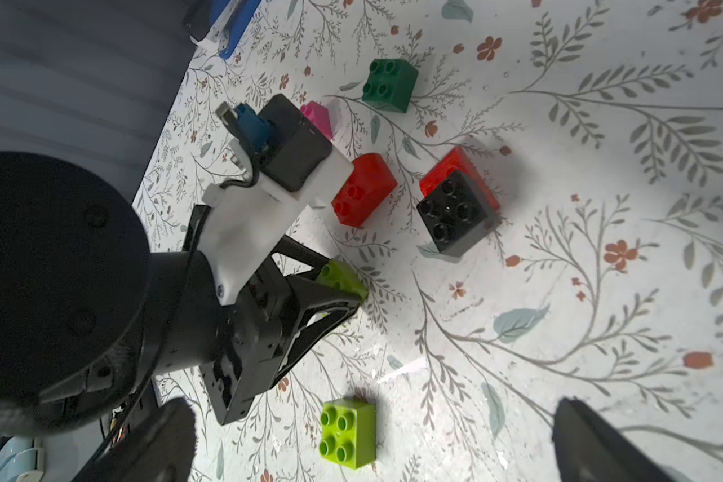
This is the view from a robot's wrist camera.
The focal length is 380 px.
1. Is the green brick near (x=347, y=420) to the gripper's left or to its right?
left
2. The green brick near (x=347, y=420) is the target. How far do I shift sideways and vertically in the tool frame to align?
21 millimetres left and 132 millimetres down
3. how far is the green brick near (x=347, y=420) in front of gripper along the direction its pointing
95 millimetres
